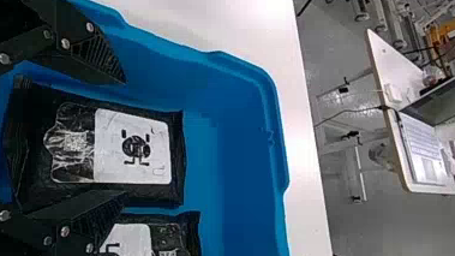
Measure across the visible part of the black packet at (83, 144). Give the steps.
Physical span ≈ 13.1 cm
Edges: (3, 144), (184, 144)
Apparent span = 184 - 3 = 181 px
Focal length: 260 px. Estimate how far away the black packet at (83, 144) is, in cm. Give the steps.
Depth = focal length × physical span / apparent span = 260 × 13.1 / 181 = 18.8 cm
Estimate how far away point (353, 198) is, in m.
1.94
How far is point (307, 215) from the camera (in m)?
0.38
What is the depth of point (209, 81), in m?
0.25
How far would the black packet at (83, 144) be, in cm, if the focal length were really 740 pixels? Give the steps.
Depth = focal length × physical span / apparent span = 740 × 13.1 / 181 = 53.6 cm
